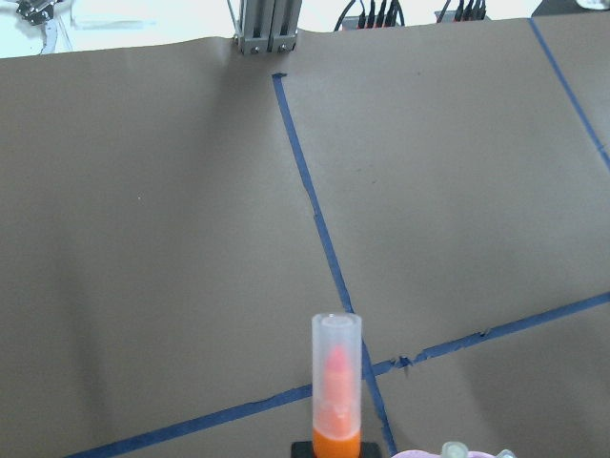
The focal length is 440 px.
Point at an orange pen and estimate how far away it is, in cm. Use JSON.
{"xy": [335, 331], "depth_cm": 13.8}
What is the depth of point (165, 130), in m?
0.466
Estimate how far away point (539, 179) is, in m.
0.538
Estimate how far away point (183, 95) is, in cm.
48.6
